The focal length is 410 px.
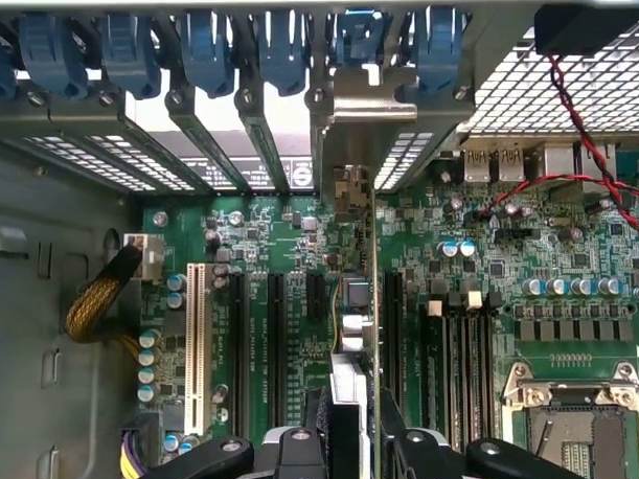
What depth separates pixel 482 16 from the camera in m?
0.106

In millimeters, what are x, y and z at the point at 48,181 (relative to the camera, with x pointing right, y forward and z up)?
(-106, 160, 23)

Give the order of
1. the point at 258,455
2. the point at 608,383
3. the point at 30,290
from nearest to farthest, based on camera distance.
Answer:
1. the point at 258,455
2. the point at 30,290
3. the point at 608,383

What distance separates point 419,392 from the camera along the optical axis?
0.710 ft

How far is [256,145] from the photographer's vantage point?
147 millimetres

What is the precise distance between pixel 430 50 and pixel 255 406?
186mm

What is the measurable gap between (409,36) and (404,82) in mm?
12

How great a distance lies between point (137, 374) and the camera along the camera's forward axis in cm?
22.8

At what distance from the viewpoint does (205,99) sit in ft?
0.394

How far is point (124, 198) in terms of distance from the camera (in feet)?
0.716

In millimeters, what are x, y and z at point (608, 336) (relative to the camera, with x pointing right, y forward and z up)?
(150, 211, -50)

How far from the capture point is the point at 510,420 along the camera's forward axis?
214mm

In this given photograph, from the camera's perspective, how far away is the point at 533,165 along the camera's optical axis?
0.697 ft

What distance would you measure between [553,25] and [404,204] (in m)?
0.136

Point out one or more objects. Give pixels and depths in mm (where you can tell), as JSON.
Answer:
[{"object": "green motherboard", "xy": [483, 294], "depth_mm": 222}, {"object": "processor socket", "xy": [573, 409], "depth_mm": 212}, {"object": "gpu", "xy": [358, 305]}]

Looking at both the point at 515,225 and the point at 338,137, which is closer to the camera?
the point at 338,137

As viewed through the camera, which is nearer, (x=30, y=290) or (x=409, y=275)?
(x=30, y=290)

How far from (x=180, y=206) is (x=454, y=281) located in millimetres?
156
